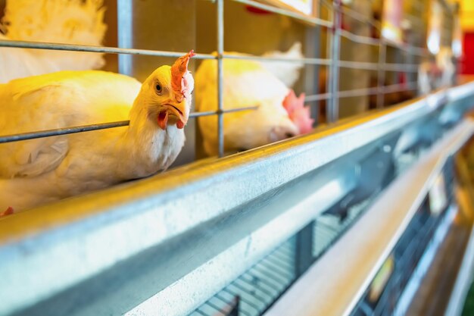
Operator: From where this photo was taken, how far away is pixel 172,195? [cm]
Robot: 58.8
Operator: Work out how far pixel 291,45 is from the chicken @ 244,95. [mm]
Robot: 273
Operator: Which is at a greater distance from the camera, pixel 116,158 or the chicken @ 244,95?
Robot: chicken @ 244,95
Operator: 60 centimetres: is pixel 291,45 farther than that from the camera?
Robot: yes
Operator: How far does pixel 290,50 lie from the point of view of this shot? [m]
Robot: 1.290
